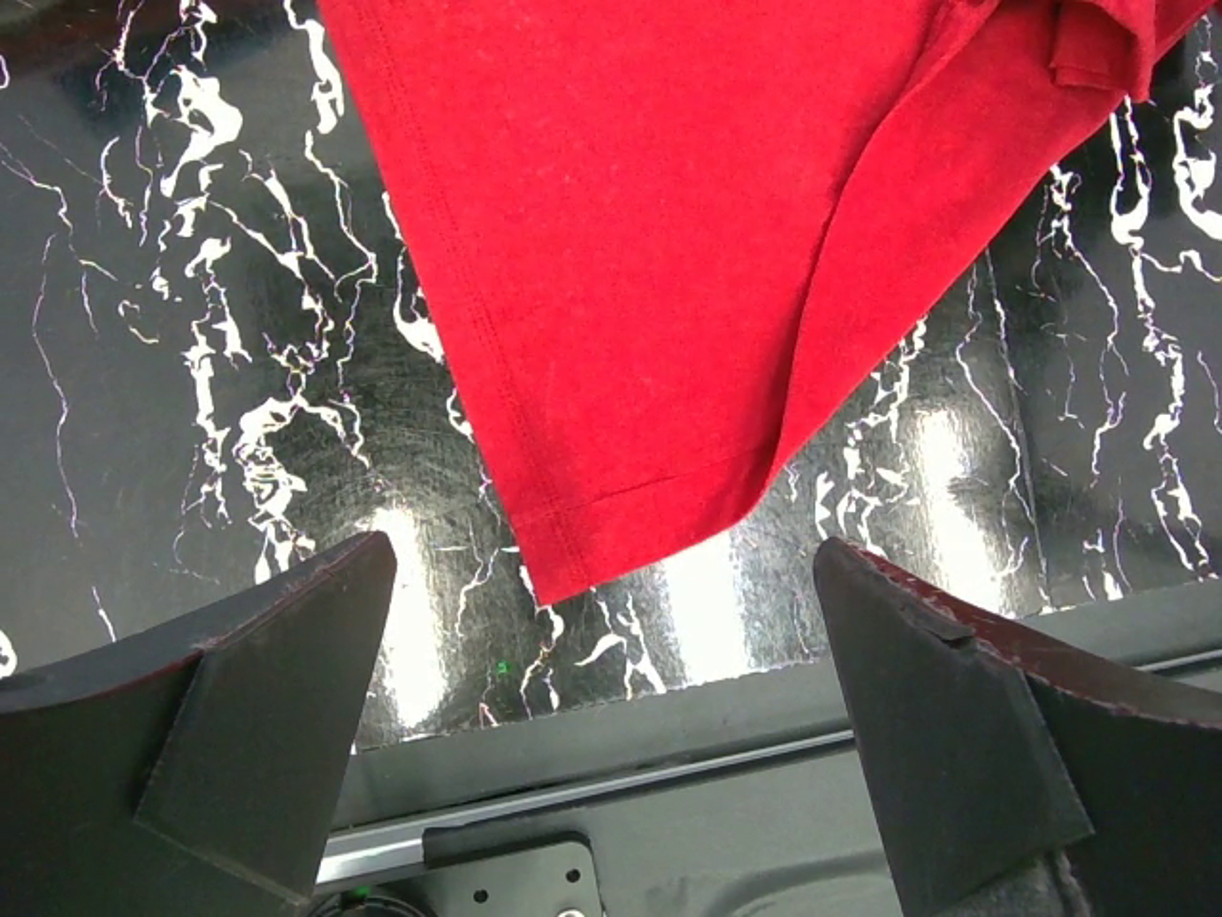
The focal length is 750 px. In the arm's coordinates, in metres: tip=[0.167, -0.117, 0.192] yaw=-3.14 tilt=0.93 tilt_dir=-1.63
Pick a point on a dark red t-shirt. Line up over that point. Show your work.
Dark red t-shirt: pixel (680, 211)
Going straight down, the gripper lands at: (570, 534)
Error right in the image: about 0.047 m
Error up in the image: about 0.148 m
Image right, in the arm's axes = (cos(yaw), sin(yaw)) = (cos(-3.14), sin(-3.14)) = (-1.000, -0.002)
Image up, in the arm's axes = (-sin(yaw), cos(yaw)) = (0.002, -1.000)
Move = error right * image right + error up * image up = 0.047 * (-1.000, -0.002) + 0.148 * (0.002, -1.000) = (-0.047, -0.148) m
New position = tip + move = (0.167, -0.117) + (-0.047, -0.148) = (0.120, -0.265) m
Distance to move = sqrt((-0.047)^2 + (-0.148)^2) = 0.155 m
Lined up already (within 0.02 m)? 0.155 >= 0.02, so no
